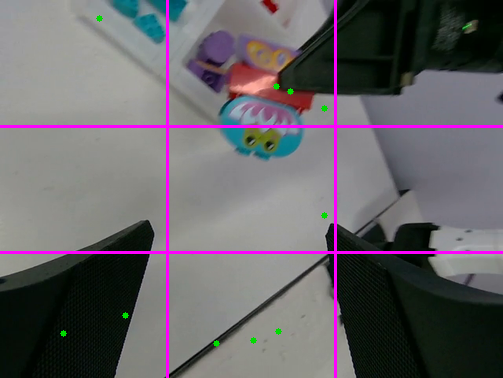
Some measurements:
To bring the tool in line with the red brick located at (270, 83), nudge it right.
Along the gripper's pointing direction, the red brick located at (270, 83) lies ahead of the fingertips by five inches.
